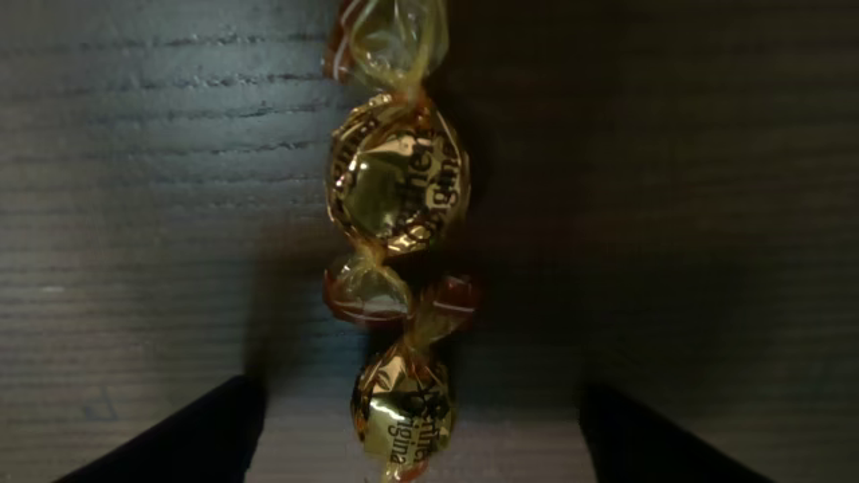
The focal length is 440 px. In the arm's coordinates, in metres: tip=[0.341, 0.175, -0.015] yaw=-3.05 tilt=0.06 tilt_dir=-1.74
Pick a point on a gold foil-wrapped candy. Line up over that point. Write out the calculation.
Gold foil-wrapped candy: at (404, 411)
Spot straight below the gripper: (428, 380)
Offset right in the picture ≈ -0.004 m
Offset up in the picture ≈ 0.006 m (as if seen from straight overhead; perspective puts the point's pixel below the landing spot)
Picture right, in the arm's axes = (cos(yaw), sin(yaw)) = (cos(-3.05), sin(-3.05)) = (-0.996, -0.091)
Picture up, in the arm's axes = (-sin(yaw), cos(yaw)) = (0.091, -0.996)
Move = offset right × picture right + offset up × picture up = -0.004 × (-0.996, -0.091) + 0.006 × (0.091, -0.996) = (0.005, -0.006) m
Target = tip + move = (0.341, 0.175) + (0.005, -0.006) = (0.346, 0.169) m
Distance to move = √(0.005² + (-0.006)²) = 0.008 m
Already lined up (within 0.02 m)? 0.008 < 0.02, so yes
